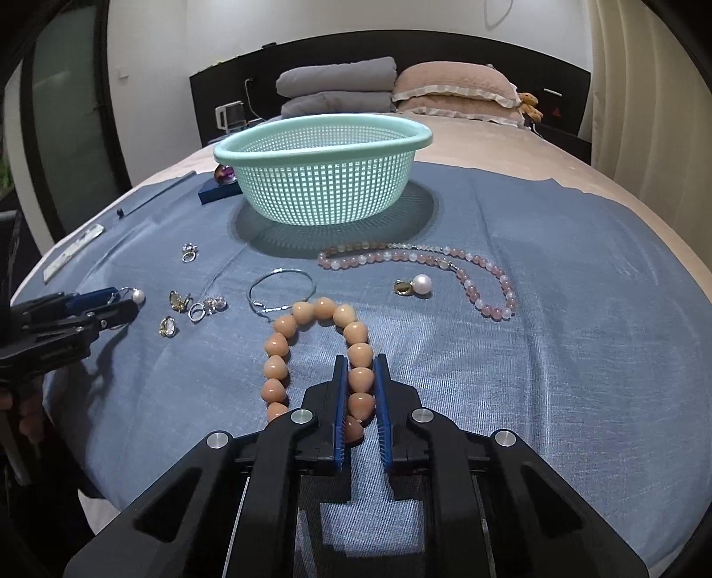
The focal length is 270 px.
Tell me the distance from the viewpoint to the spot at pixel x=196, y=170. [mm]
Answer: 510
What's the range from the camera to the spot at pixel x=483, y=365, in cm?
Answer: 12.2
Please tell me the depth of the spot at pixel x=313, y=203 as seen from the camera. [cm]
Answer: 19.8
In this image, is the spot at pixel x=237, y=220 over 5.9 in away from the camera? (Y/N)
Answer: Y.
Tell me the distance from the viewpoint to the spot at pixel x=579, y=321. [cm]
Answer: 13.2
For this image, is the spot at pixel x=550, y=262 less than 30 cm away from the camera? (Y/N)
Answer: Y.
